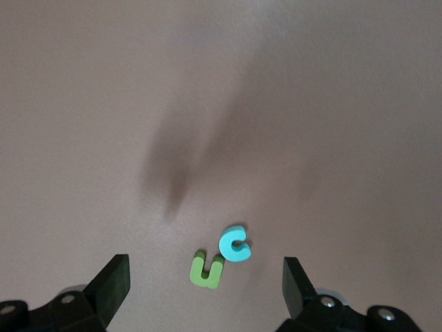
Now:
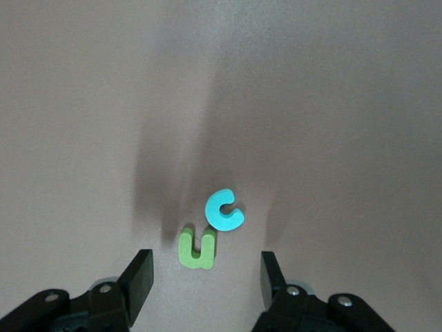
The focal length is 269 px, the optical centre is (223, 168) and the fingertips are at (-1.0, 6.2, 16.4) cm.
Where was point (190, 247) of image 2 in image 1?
[201, 269]
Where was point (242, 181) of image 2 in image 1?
[254, 221]
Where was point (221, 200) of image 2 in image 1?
[234, 236]
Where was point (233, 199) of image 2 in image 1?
[244, 237]
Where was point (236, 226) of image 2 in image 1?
[243, 259]
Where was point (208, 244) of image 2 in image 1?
[217, 269]
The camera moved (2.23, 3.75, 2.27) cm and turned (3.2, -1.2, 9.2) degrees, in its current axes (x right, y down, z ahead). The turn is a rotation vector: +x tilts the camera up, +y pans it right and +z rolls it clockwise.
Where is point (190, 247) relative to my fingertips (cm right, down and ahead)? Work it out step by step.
Match in image 1: (201, 269)
Lens distortion: small
With the camera's turn undone = (201, 269) rotated by (-3.2, 1.2, -9.2) degrees = (224, 288)
Disparity in y = 288 - 247 = 41 px
Pixels from centre = 288 - 168 = 120 px
Depth = (focal length * move down - pixels from centre * move ahead) / disparity = (269 * 3.75 - 120 * 2.27) / 41 = (1008.75 - 272.4) / 41 = 736.35 / 41 = 18.0 cm
Right of the camera = (x - centre x) * depth / focal length = (190 - 223) * 18.0 / 269 = -2.2 cm
Down from the camera = (y - centre y) * depth / focal length = (247 - 168) * 18.0 / 269 = 5.3 cm
From the fingertips = (right, down, depth) - fingertips = (-2.2, 5.3, 18.0) - (-1.0, 6.2, 16.4) = (-1.2, -0.9, 1.6) cm
Between the fingers? no
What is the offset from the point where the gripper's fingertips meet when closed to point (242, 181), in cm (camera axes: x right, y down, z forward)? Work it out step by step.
Match in image 1: (254, 221)
Lens distortion: small
With the camera's turn undone = (254, 221) rotated by (-3.2, 1.2, -9.2) degrees = (270, 231)
Disparity in y = 231 - 181 = 50 px
Pixels from centre = 231 - 168 = 63 px
Depth = (focal length * move down - pixels from centre * move ahead) / disparity = (269 * 3.75 - 63 * 2.27) / 50 = (1008.75 - 143.01) / 50 = 865.74 / 50 = 17.3 cm
Right of the camera = (x - centre x) * depth / focal length = (242 - 223) * 17.3 / 269 = 1.2 cm
Down from the camera = (y - centre y) * depth / focal length = (181 - 168) * 17.3 / 269 = 0.8 cm
From the fingertips = (right, down, depth) - fingertips = (1.2, 0.8, 17.3) - (-1.0, 6.2, 16.4) = (2.2, -5.4, 0.9) cm
Between the fingers? no
